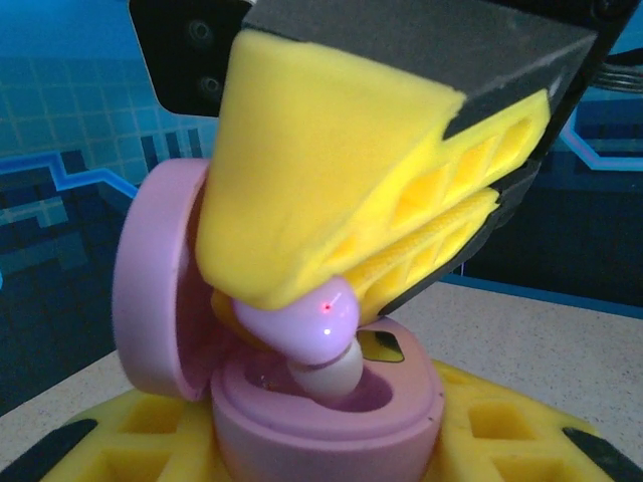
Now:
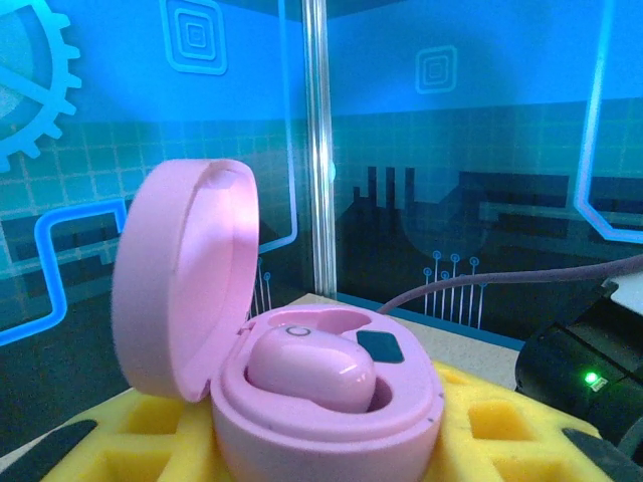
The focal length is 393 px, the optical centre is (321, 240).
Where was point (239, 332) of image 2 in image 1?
moved
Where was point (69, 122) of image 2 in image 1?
out of view
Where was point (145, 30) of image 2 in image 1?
out of view
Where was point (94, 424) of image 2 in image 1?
on the gripper
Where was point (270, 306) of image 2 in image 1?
hidden
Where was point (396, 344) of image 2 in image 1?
on the gripper
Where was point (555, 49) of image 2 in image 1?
out of view
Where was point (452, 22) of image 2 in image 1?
out of view
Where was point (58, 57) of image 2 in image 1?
out of view
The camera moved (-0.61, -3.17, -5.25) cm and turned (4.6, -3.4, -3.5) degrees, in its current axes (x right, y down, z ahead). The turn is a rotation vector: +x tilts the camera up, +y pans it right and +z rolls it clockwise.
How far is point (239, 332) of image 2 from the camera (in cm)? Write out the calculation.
In image 1: it moved, so can't triangulate
Depth by eye ≈ 8.2 cm
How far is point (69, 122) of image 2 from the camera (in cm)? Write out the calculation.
In image 1: out of view, so can't triangulate
Depth by eye ≈ 50.3 cm
